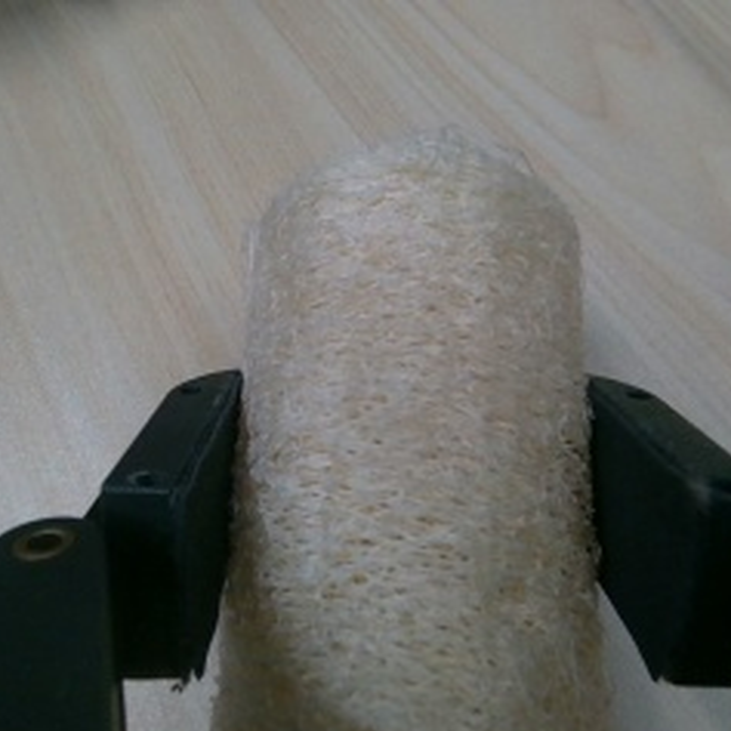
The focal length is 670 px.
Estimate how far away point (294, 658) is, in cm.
6.6
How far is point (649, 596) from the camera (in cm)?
7.2
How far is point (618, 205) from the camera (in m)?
0.139
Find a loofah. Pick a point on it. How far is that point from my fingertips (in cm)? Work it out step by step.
Where the fingertips would meet: pixel (391, 409), depth ~ 11.2 cm
Loofah: pixel (408, 624), depth ~ 6.4 cm
Ahead = object depth - fingertip depth = 6.4 - 11.2 = -4.8 cm
Right of the fingertips ~ -0.2 cm
Down from the fingertips ~ 1.8 cm
Straight-line distance = sqrt(ahead**2 + right**2 + down**2) = sqrt((-4.8)**2 + (-0.2)**2 + 1.8**2) = 5.1 cm
